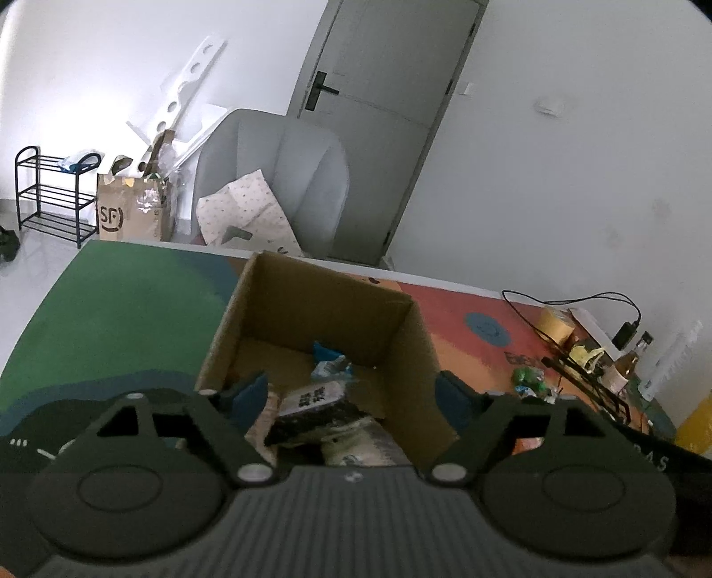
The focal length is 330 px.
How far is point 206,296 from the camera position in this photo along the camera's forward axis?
14.32 inches

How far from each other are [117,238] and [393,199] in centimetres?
165.4

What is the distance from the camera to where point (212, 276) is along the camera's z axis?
0.400 m

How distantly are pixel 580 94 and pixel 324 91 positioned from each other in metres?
1.276

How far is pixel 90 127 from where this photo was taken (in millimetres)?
1231

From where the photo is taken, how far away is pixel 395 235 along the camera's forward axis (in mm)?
2147

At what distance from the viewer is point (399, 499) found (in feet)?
0.168

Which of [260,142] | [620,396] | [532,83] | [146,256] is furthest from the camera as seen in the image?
[532,83]

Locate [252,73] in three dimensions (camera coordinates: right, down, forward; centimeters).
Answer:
(-52.0, -117.4, 139.0)

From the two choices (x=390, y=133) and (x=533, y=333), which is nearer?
(x=533, y=333)

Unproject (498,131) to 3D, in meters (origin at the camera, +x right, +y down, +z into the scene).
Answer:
(0.689, -0.784, 1.316)

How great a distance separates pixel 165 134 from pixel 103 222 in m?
0.551

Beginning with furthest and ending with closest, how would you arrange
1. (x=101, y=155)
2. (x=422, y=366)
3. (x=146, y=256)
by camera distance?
(x=101, y=155) → (x=146, y=256) → (x=422, y=366)

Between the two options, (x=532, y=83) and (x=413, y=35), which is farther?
(x=413, y=35)

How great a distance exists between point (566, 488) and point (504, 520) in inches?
0.64

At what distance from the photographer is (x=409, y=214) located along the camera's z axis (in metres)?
2.019

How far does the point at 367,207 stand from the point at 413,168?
1.258 feet

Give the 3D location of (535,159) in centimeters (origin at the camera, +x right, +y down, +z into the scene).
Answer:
(73.9, -55.6, 110.6)

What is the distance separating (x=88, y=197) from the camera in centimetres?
134.8

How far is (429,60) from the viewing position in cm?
153.3

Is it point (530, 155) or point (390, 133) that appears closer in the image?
point (530, 155)

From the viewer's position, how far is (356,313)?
0.310 m

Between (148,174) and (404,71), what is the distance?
1.485 m
